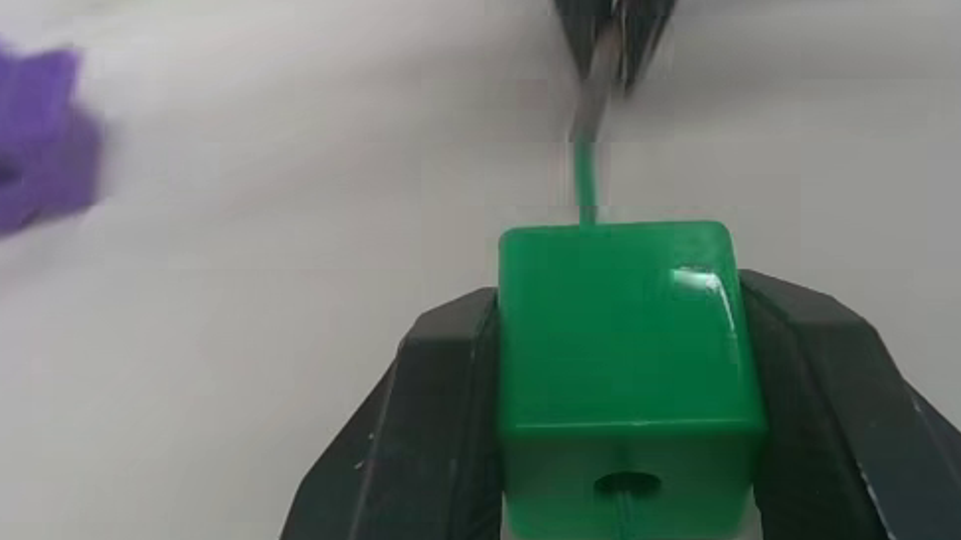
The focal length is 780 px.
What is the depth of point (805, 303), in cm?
8.5
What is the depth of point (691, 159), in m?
0.14
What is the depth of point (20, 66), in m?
0.16
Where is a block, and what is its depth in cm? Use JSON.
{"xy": [629, 386], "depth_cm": 8.0}
